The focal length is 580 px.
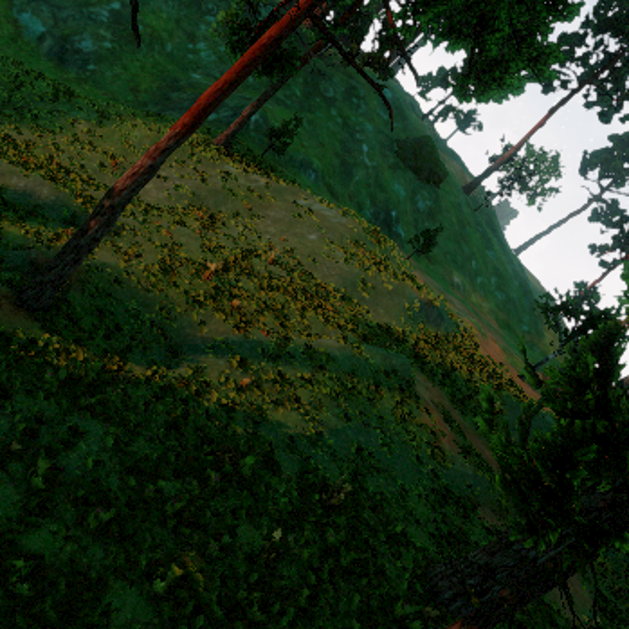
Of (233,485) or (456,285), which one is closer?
(233,485)

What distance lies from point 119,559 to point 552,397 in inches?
291

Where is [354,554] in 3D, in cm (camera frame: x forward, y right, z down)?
(1191, 76, 494)

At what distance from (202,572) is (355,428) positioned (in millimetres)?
8799

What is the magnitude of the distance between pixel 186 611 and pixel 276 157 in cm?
3552

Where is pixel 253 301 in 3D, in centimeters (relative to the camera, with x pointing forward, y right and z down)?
(2122, -236, -44)

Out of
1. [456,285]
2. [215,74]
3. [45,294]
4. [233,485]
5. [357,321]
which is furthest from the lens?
[456,285]

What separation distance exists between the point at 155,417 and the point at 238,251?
1192cm

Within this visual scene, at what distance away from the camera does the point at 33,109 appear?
2999 cm

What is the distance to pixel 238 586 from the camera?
1003cm

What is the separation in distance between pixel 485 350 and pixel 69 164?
87.6ft

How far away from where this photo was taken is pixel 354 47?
32263 millimetres

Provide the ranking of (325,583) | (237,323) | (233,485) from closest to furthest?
1. (325,583)
2. (233,485)
3. (237,323)

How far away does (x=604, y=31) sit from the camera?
6623cm

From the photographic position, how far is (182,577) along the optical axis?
30.8 ft

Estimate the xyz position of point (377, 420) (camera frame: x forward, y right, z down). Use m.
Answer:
(18.86, 1.93, 3.45)

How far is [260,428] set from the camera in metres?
16.0

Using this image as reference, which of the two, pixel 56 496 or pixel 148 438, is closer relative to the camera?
pixel 56 496

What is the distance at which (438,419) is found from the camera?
73.6ft

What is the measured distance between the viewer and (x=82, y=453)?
434 inches

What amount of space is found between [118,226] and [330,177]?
1073 inches

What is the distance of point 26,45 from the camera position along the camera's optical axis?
113ft

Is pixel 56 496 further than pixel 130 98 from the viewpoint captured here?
No
